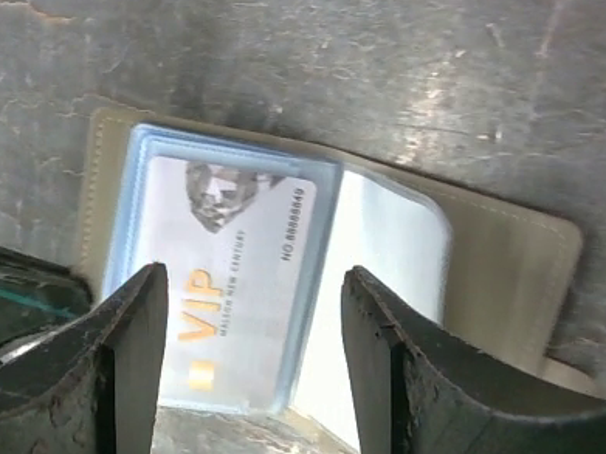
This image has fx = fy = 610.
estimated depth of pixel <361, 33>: 196mm
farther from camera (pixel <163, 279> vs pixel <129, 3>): pixel <129, 3>
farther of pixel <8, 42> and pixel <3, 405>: pixel <8, 42>
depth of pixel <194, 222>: 190mm
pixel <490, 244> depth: 187mm
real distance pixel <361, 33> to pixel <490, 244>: 78mm
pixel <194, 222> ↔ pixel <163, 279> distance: 49mm
